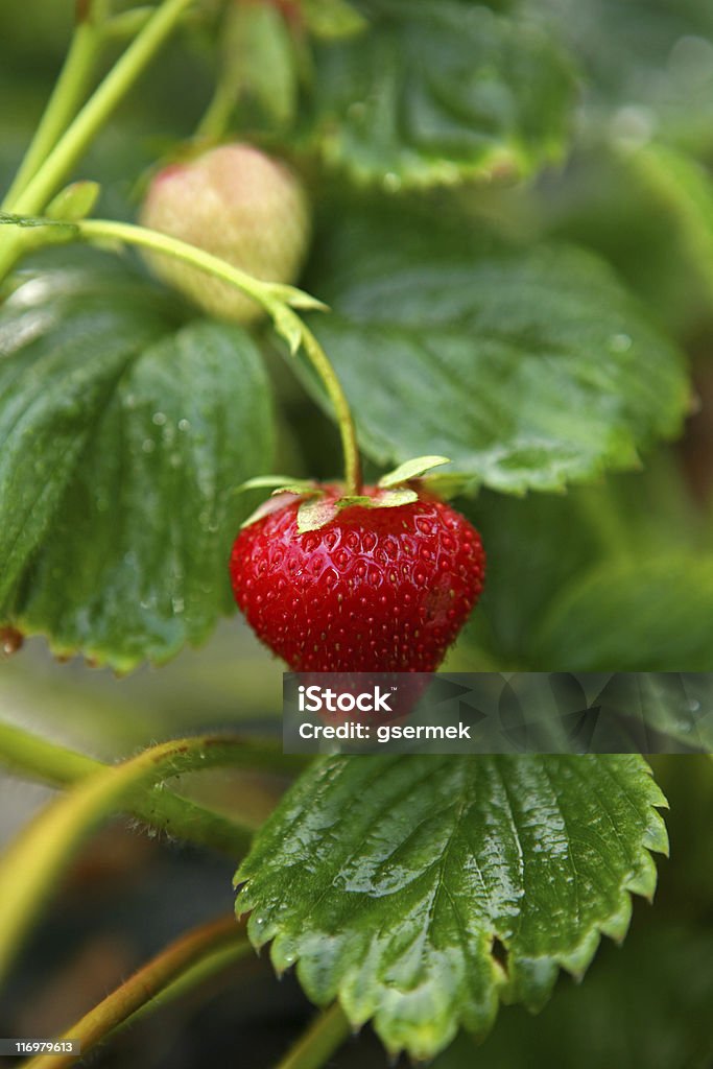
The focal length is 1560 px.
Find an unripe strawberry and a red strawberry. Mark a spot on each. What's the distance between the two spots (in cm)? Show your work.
Unripe strawberry: at (229, 223), depth ≈ 24.1 cm
Red strawberry: at (358, 583), depth ≈ 19.0 cm
Offset across the image ≈ 5.8 cm
Depth offset = 24.1 - 19.0 = 5.1 cm
Total distance = sqrt(offset across the image^2 + depth offset^2) = sqrt(5.8^2 + 5.1^2) = 7.7 cm
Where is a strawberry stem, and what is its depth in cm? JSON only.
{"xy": [262, 299], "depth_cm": 20.1}
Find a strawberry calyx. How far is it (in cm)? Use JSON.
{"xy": [337, 501], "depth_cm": 19.2}
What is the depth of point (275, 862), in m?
0.192
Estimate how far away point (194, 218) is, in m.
0.240
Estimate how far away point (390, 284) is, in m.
0.265
